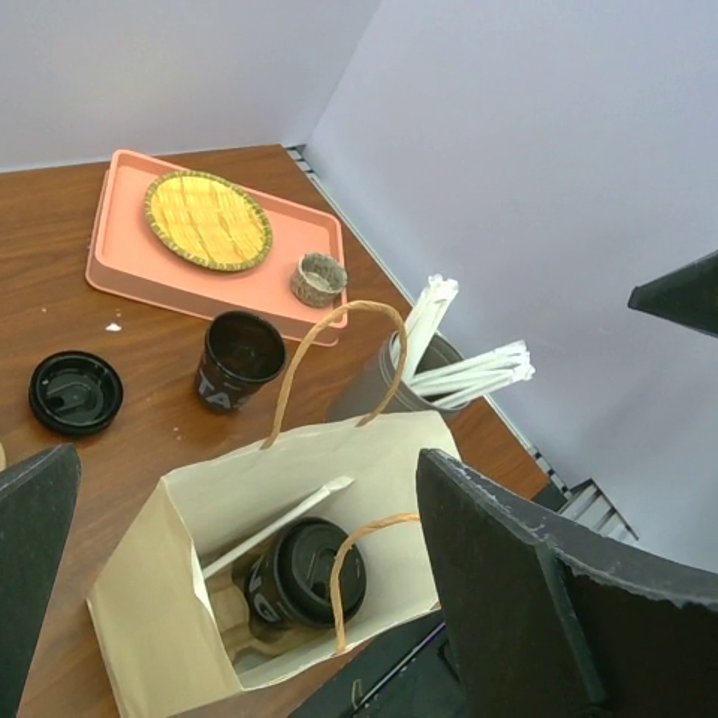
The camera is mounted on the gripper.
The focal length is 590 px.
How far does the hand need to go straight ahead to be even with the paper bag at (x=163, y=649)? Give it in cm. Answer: Looks like 2.3 centimeters.
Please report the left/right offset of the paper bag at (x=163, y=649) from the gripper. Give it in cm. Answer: Estimate: 6.0 centimeters left.
